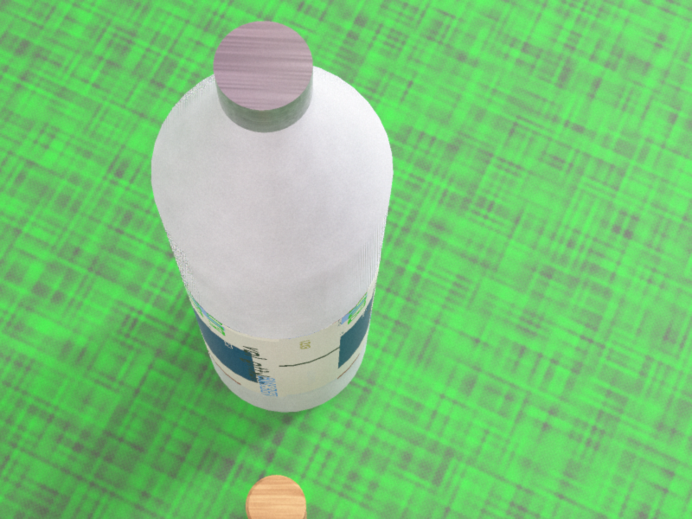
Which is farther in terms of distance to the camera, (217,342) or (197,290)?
(217,342)

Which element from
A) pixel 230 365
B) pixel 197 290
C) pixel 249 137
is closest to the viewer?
pixel 249 137

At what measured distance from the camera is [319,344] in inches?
20.16

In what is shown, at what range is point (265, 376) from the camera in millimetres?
557

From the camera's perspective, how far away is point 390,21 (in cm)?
71.3

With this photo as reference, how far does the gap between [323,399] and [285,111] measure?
298 millimetres

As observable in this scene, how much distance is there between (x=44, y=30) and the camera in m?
0.705

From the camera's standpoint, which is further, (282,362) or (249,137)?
(282,362)

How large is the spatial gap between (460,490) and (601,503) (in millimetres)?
75

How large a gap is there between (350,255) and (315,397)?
0.208 m

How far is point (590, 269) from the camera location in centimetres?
66.5

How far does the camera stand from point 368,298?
51.4 centimetres

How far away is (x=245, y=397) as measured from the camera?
626 millimetres

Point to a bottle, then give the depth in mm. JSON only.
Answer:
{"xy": [276, 216], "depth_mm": 394}

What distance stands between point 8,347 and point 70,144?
123 mm

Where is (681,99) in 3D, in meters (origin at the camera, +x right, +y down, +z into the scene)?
(0.199, -0.095, 0.701)

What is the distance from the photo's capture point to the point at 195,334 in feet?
2.124

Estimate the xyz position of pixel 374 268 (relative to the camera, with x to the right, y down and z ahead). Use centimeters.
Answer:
(1.2, 0.4, 48.4)
